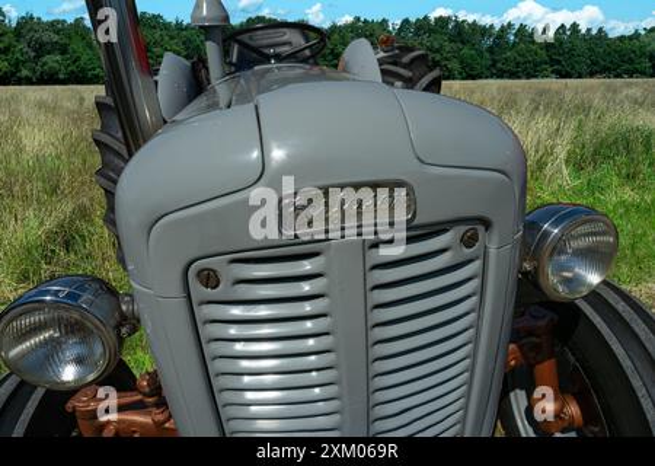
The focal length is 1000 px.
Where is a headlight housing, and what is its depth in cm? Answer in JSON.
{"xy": [569, 249], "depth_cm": 163.7}
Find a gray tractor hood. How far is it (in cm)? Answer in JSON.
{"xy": [312, 155], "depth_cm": 133.1}
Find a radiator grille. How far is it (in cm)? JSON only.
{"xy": [344, 335], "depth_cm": 142.8}
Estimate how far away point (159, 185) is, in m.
1.364
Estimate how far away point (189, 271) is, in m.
1.399
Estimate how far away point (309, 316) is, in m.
1.420
